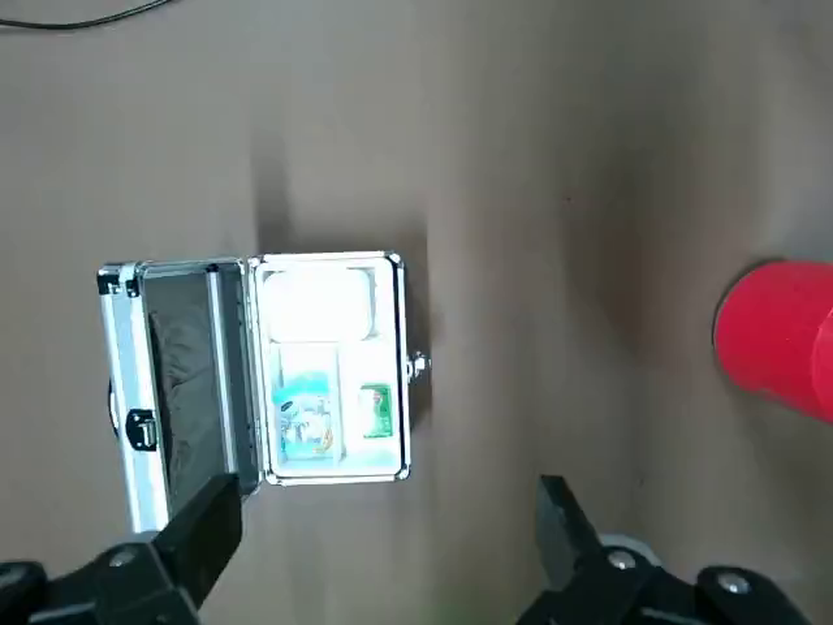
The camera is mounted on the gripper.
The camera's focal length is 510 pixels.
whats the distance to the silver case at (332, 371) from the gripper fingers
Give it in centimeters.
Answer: 41.6
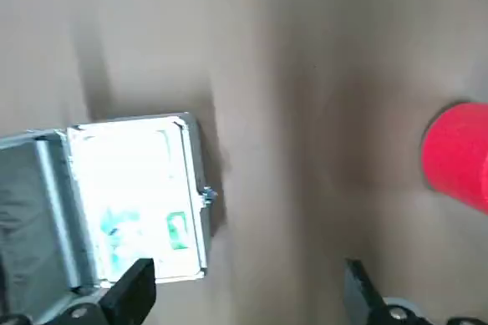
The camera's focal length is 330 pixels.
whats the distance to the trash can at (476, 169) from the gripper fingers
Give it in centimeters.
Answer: 44.4
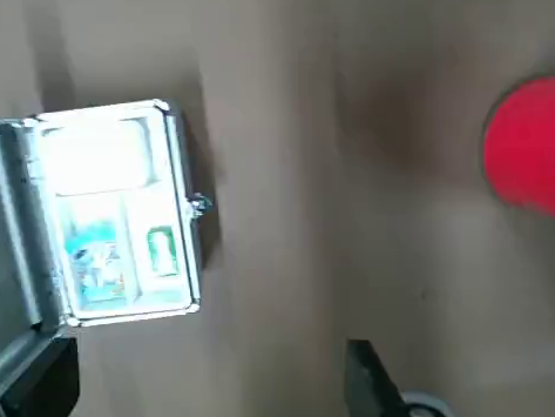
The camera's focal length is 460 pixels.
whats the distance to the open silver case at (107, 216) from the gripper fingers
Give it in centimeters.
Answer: 41.2
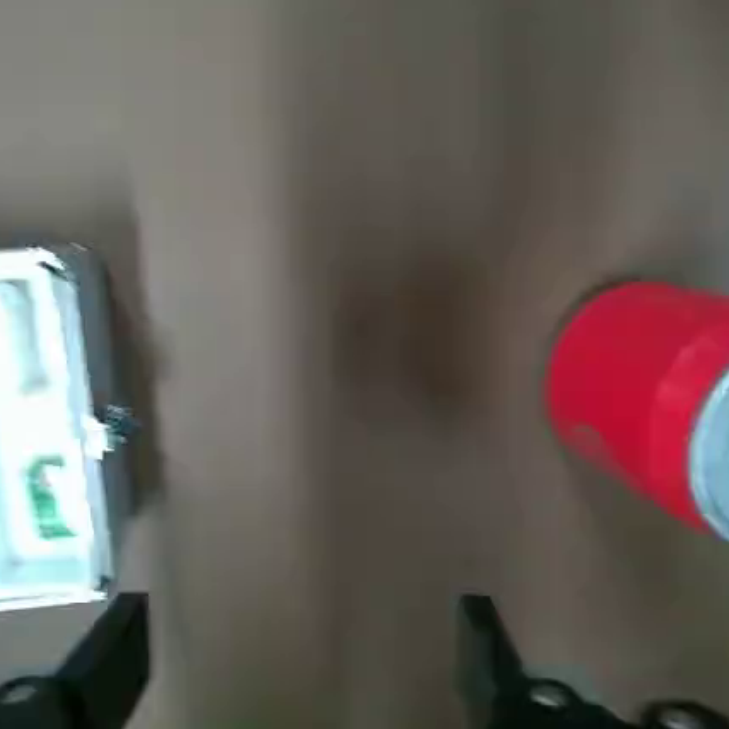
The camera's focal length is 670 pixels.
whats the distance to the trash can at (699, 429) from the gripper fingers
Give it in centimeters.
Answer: 38.7
